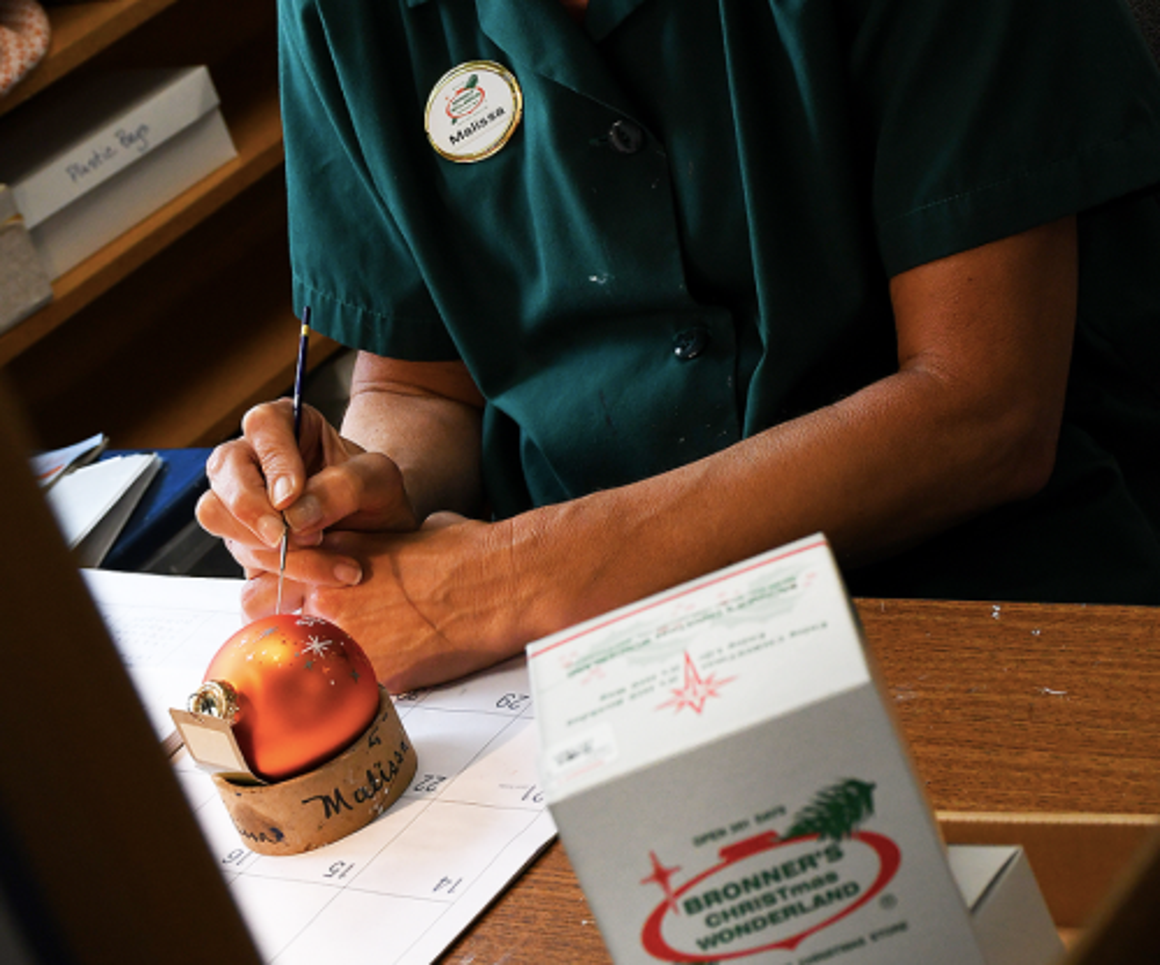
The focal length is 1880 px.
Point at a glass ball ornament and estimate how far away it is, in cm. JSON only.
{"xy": [291, 692], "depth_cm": 83.6}
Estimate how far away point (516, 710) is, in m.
0.89
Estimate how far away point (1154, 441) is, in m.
1.05
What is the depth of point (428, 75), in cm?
108.0
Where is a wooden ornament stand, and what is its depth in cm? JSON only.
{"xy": [325, 792], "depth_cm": 83.7}
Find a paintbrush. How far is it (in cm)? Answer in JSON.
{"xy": [298, 437], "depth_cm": 102.4}
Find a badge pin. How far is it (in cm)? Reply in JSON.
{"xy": [474, 110], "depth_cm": 105.6}
